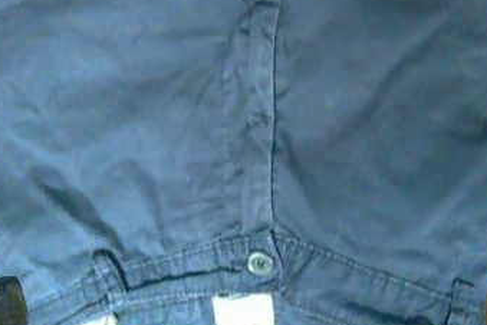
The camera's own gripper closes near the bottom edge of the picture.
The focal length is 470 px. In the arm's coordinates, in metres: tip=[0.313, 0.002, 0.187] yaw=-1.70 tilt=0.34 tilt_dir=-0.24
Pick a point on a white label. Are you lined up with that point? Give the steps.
White label: at (244, 312)
Where the gripper would land: (240, 176)
Error right in the picture ≈ 0.003 m
Error up in the picture ≈ -0.090 m
Picture right, in the arm's axes = (cos(yaw), sin(yaw)) = (cos(-1.70), sin(-1.70)) = (-0.129, -0.992)
Picture up, in the arm's axes = (-sin(yaw), cos(yaw)) = (0.992, -0.129)
Move = error right * picture right + error up * picture up = 0.003 * (-0.129, -0.992) + (-0.090) * (0.992, -0.129) = (-0.090, 0.009) m
New position = tip + move = (0.313, 0.002) + (-0.090, 0.009) = (0.223, 0.011) m
Distance to move = sqrt((-0.090)^2 + 0.009^2) = 0.090 m
Lined up (within 0.02 m)? 0.090 >= 0.02, so no
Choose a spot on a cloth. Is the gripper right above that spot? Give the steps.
Cloth: at (311, 95)
Where the gripper would land: (240, 176)
Error right in the picture ≈ 0.038 m
Error up in the picture ≈ 0.046 m
Picture right, in the arm's axes = (cos(yaw), sin(yaw)) = (cos(-1.70), sin(-1.70)) = (-0.129, -0.992)
Picture up, in the arm's axes = (-sin(yaw), cos(yaw)) = (0.992, -0.129)
Move = error right * picture right + error up * picture up = 0.038 * (-0.129, -0.992) + 0.046 * (0.992, -0.129) = (0.041, -0.044) m
New position = tip + move = (0.313, 0.002) + (0.041, -0.044) = (0.354, -0.042) m
Distance to move = sqrt(0.041^2 + (-0.044)^2) = 0.060 m
Lined up (within 0.02 m)? 0.060 >= 0.02, so no
